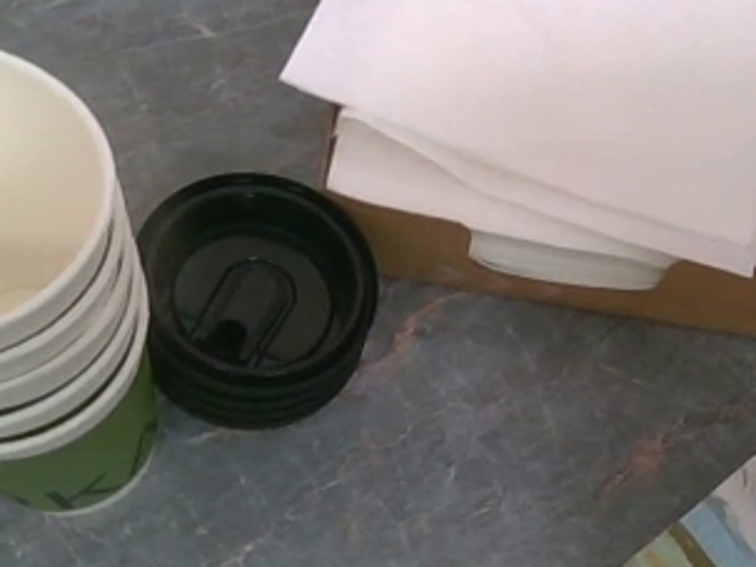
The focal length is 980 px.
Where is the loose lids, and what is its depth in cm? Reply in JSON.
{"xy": [258, 290], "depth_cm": 37.4}
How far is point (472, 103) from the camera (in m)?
0.401
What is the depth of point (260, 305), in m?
0.371
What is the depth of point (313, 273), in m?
0.386
